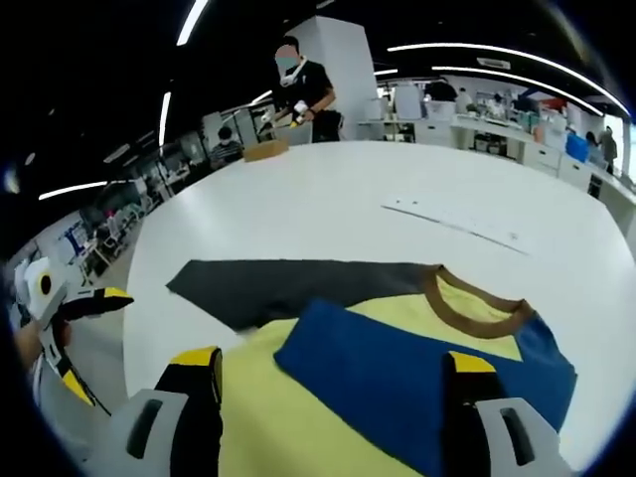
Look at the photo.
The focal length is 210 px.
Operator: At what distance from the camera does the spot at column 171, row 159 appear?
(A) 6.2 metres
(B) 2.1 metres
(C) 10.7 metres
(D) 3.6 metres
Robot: D
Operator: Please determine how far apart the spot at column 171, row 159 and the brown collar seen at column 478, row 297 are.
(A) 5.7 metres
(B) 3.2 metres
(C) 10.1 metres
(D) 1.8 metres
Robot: A
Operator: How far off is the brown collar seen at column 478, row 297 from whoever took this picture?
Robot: 0.2 metres
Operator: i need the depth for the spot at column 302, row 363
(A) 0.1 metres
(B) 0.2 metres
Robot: B
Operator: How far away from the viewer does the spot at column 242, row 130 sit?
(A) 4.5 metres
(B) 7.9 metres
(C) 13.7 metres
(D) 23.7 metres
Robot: A
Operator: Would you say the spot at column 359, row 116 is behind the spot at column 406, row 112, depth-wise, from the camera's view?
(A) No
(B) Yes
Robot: B
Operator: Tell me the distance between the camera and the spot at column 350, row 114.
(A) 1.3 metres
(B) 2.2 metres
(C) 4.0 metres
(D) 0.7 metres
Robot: B
